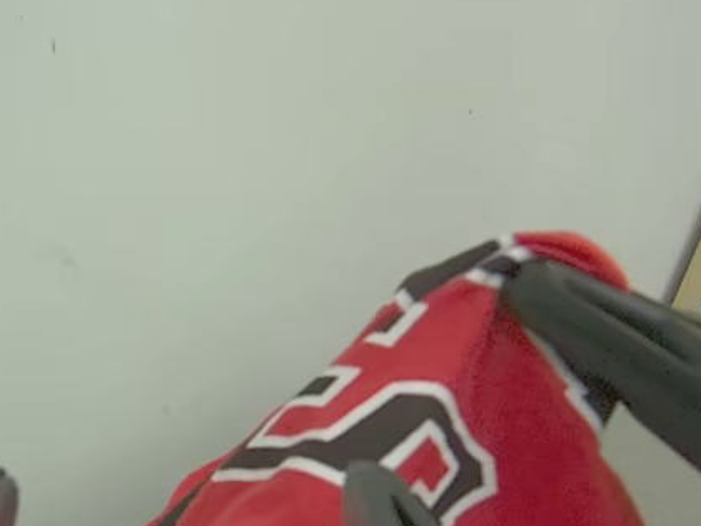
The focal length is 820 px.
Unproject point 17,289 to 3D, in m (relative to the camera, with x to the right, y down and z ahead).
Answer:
(-0.264, 0.017, 0.625)

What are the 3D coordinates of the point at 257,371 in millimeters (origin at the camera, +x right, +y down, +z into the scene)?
(-100, 119, 903)

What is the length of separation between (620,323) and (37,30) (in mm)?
535

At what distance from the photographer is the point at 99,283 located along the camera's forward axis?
0.688 meters

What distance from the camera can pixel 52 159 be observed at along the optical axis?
0.619m

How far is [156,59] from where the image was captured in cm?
67.0

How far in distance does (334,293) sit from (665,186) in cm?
84.3

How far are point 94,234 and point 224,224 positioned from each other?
15.0cm

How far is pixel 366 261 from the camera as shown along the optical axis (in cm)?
98.7

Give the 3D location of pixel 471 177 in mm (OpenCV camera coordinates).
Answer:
(142, -99, 1093)

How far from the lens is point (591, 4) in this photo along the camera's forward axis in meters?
1.139

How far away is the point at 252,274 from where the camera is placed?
844mm

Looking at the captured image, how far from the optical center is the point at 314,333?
0.957 meters

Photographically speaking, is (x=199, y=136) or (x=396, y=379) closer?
(x=396, y=379)

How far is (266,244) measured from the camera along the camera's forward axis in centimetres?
84.4

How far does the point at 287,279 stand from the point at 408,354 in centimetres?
74.5

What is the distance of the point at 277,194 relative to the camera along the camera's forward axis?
2.726 ft

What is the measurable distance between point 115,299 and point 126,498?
0.233 meters

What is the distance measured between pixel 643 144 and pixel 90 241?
3.381 feet
